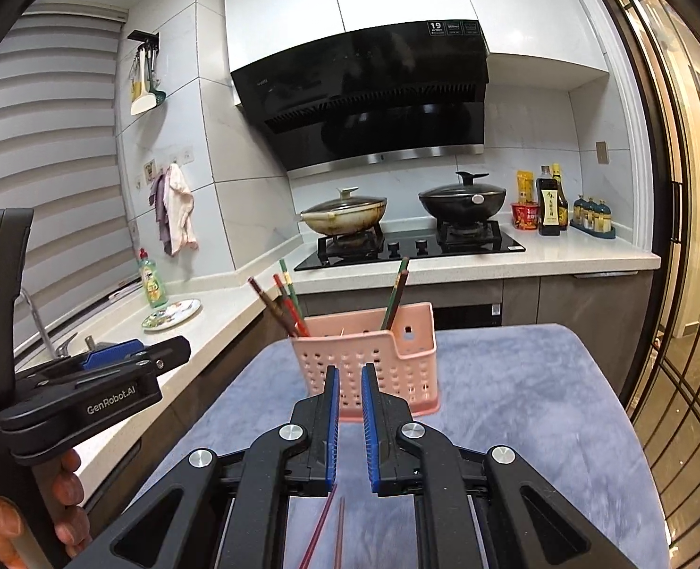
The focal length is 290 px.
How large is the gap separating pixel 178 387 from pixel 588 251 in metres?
1.16

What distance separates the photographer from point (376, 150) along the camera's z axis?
1164 millimetres

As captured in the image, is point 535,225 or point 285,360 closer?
point 285,360

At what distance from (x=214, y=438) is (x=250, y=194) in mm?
887

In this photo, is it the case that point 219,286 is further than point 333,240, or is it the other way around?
point 333,240

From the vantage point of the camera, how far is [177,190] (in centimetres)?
81.5

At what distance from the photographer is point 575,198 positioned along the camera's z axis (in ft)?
3.50

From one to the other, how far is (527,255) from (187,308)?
1.04m

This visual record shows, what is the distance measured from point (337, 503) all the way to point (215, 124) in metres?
1.06

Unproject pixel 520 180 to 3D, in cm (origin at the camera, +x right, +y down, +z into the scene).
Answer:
(75.9, -47.8, 108.9)

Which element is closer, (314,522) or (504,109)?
(314,522)

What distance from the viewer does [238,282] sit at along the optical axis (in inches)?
36.49

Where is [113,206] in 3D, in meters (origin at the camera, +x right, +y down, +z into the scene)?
(-0.955, -0.336, 0.869)

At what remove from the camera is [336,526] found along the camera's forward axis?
23.4 centimetres

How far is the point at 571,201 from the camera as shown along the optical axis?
107.8 cm

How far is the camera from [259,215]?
109.1 cm

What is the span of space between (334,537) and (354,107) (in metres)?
1.23

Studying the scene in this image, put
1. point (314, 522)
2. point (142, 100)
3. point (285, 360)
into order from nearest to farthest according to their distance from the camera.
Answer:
1. point (314, 522)
2. point (285, 360)
3. point (142, 100)

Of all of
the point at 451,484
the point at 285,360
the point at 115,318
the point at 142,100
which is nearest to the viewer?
the point at 451,484

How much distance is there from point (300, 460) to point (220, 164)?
3.275ft

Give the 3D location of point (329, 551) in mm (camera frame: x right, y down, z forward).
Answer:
(-21, 270, 204)

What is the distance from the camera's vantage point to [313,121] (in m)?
1.07

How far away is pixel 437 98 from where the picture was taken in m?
0.92
